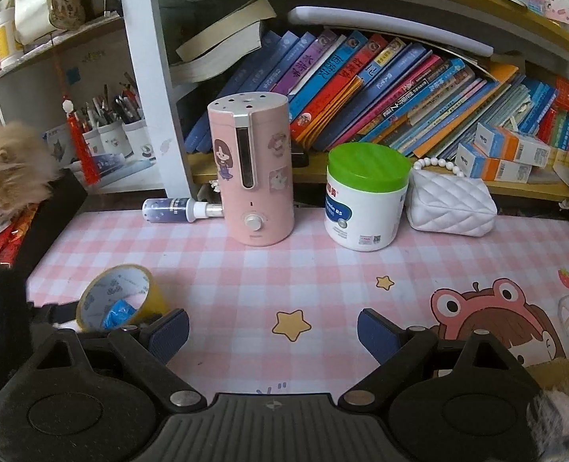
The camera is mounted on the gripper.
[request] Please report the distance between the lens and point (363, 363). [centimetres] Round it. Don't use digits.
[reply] Twenty-three centimetres
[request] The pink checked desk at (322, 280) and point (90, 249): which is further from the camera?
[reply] Point (90, 249)
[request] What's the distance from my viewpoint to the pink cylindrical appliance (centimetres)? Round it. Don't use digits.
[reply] Twenty-eight centimetres
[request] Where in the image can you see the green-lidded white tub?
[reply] (365, 201)
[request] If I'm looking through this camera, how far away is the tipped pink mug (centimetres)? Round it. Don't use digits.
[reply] No tipped pink mug in view
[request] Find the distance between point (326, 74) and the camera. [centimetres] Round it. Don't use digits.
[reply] Thirty-seven centimetres
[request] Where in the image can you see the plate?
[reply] Not visible
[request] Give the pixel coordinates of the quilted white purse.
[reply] (450, 208)
